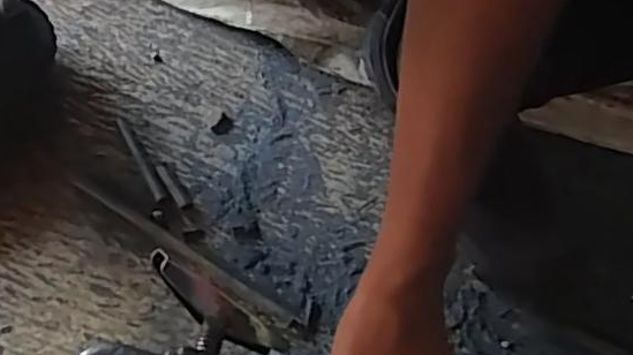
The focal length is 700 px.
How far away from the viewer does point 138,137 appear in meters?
0.61

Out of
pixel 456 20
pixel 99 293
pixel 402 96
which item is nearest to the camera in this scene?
pixel 456 20

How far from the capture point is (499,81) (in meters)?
0.36

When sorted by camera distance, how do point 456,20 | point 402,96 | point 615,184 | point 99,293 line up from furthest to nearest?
1. point 615,184
2. point 99,293
3. point 402,96
4. point 456,20

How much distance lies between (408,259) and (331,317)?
190 mm

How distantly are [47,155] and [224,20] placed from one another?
0.21m

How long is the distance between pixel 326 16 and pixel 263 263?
0.25m

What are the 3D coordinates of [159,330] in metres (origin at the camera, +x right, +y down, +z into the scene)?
(-0.126, 0.122, 0.554)

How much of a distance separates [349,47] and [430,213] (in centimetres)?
30.5

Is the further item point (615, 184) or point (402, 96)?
point (615, 184)

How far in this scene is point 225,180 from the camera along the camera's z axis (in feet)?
1.99

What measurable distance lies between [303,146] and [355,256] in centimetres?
10.8

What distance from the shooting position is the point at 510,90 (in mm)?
369

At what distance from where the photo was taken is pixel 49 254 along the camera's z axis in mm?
570

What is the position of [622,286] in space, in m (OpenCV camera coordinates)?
(0.236, 0.084, 0.586)

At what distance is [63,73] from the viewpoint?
2.100 ft

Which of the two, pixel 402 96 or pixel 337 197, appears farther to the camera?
pixel 337 197

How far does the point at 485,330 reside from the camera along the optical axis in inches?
22.45

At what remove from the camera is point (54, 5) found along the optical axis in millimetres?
672

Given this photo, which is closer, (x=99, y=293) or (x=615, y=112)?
(x=99, y=293)

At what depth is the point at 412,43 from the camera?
385 mm

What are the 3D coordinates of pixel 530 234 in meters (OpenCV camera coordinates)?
(0.170, 0.045, 0.590)

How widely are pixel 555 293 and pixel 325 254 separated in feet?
0.59
